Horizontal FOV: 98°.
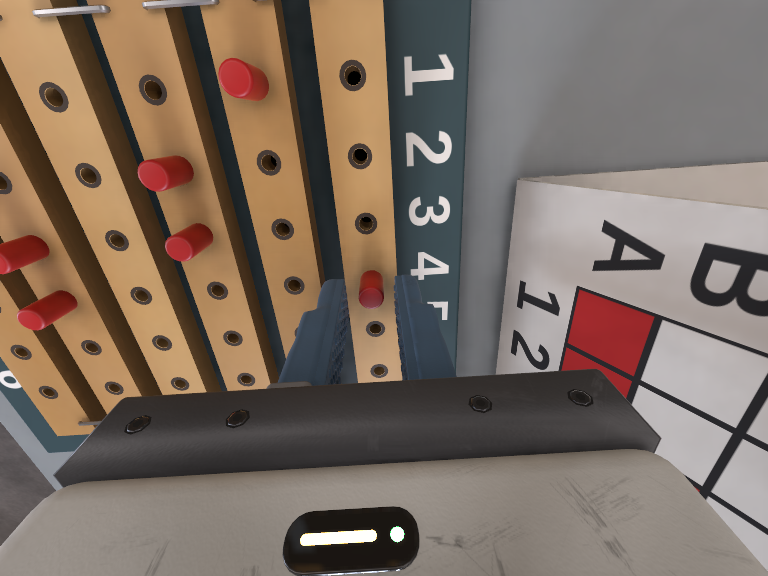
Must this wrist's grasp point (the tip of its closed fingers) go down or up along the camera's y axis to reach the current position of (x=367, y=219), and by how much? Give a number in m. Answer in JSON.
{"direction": "up", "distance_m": 0.039}

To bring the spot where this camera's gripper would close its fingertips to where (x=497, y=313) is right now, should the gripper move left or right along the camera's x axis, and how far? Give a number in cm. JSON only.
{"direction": "right", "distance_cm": 7.9}

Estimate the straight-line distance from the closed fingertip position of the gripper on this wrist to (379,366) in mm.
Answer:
55

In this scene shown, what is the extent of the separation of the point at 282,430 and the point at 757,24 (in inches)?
9.92

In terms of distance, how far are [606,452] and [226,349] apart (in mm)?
184

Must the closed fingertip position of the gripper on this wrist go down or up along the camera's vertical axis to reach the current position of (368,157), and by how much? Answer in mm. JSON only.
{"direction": "up", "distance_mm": 61}

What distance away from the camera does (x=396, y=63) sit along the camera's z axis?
14.2 centimetres

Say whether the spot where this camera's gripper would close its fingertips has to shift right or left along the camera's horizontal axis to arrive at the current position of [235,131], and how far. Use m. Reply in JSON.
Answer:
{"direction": "left", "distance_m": 0.056}

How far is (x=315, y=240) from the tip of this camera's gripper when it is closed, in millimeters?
39

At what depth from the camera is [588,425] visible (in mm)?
63

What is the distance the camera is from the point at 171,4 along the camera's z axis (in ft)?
0.392

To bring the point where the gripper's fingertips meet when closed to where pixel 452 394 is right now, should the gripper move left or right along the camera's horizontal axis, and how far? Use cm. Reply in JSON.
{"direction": "right", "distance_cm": 2.1}

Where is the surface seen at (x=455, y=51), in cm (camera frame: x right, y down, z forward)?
(3.0, -10.0, 14.1)

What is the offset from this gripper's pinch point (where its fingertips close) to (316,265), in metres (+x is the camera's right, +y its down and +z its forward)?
(-0.028, -0.015, 0.004)

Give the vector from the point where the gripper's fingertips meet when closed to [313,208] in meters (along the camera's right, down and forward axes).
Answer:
(-0.029, -0.044, 0.004)

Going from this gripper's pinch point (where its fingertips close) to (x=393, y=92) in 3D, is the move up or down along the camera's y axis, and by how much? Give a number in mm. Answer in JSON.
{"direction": "up", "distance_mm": 90}

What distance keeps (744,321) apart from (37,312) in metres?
0.286

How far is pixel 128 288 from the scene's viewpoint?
0.562 ft

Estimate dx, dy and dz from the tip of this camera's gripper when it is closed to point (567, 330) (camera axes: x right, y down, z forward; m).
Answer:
(0.101, 0.018, 0.007)

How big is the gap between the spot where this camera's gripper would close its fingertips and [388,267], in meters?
0.017
